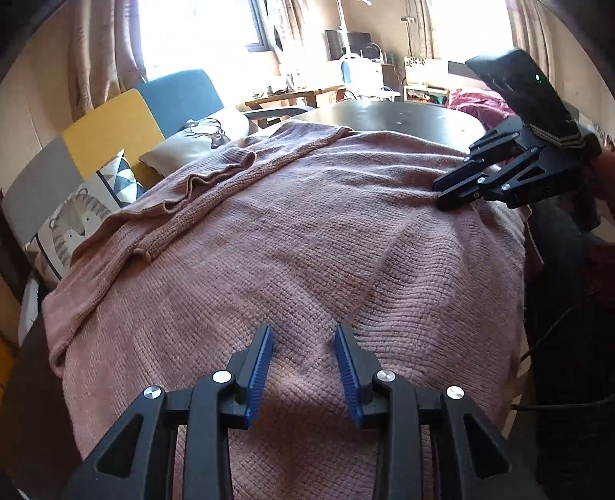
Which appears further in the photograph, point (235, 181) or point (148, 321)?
point (235, 181)

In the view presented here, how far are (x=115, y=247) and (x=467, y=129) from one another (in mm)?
706

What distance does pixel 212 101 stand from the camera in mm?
829

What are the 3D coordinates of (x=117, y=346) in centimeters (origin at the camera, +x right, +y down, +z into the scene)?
(-14.3, 6.1, 13.3)

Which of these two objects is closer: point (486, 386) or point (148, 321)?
point (486, 386)

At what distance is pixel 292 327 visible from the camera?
0.124 meters

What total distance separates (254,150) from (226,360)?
0.322 m

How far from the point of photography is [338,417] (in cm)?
8.6

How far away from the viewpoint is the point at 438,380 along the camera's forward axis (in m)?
0.087

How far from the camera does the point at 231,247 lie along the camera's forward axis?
18.5cm

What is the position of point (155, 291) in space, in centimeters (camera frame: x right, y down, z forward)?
(-11.9, 1.9, 16.4)

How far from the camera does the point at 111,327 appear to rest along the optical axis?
0.147 m

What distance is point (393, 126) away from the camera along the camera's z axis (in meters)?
0.401

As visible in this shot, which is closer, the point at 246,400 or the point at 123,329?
the point at 246,400

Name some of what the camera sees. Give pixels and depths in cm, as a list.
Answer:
- dark round table (404, 115): 47.1 cm
- sleeve-like strip (208, 181): 25.6 cm

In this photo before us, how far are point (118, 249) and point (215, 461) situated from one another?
0.852ft

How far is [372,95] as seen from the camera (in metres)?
1.460

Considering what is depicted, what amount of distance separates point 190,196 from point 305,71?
1.521 metres
